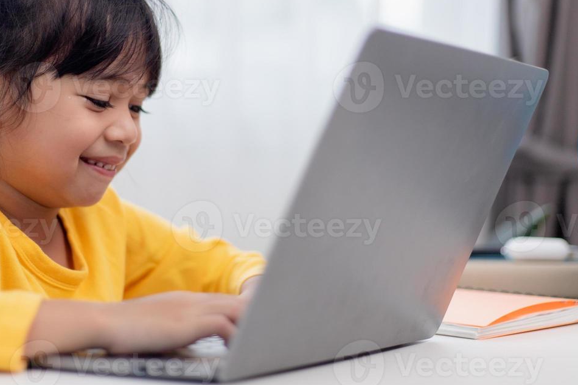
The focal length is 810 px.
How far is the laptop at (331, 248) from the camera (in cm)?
60.0
